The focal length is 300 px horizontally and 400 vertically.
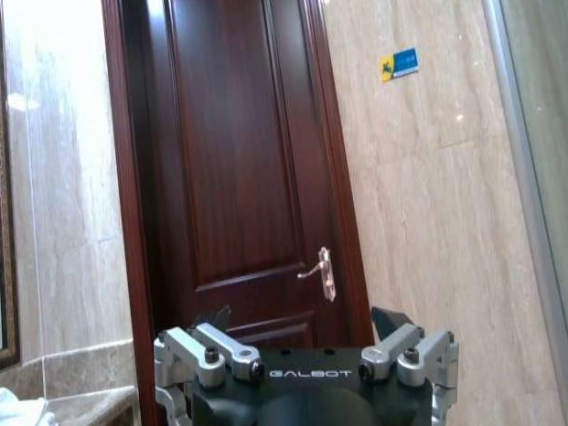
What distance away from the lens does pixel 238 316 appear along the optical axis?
113.5 centimetres

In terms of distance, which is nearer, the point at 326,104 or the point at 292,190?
the point at 326,104

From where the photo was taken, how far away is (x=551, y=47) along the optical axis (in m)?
0.914

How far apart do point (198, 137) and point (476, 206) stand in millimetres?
1013

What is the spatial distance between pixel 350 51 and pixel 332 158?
294 mm

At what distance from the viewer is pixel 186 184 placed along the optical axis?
1200mm

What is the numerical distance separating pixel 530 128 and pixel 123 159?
4.491ft

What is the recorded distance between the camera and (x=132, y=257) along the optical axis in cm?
108.5

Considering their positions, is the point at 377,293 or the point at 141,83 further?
the point at 141,83

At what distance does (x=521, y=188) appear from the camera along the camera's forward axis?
3.025 ft

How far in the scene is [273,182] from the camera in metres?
1.147

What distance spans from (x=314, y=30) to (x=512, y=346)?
99.4 cm

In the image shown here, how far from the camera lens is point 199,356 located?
0.449ft

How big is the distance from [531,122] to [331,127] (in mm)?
609

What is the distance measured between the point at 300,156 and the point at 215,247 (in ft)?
1.380

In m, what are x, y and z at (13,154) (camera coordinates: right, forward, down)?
(-1.028, 1.139, -0.165)

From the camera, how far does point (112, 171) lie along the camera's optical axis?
1.154 metres

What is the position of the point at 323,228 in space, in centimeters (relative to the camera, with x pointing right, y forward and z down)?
(14.5, 110.5, 4.3)

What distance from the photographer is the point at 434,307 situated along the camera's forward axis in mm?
945

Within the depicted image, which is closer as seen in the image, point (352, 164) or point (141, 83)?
point (352, 164)

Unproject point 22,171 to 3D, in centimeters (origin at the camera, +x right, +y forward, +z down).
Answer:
(-102.0, 116.9, -12.1)
